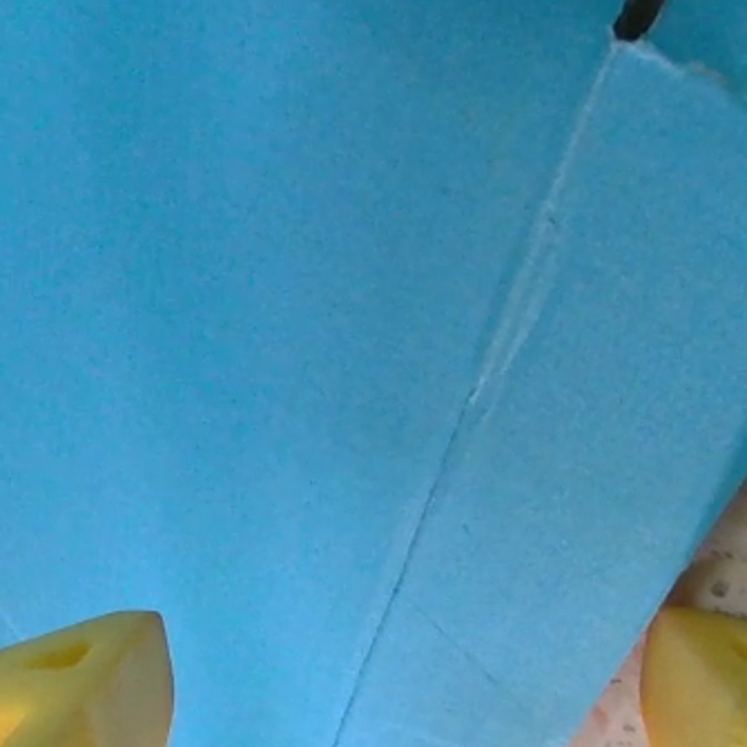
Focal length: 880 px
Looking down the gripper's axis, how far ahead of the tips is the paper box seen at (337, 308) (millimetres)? Roughly 32 mm.
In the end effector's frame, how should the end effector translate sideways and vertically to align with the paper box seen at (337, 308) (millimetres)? Left 9 mm; up 26 mm.
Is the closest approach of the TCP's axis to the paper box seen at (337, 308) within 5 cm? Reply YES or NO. YES.
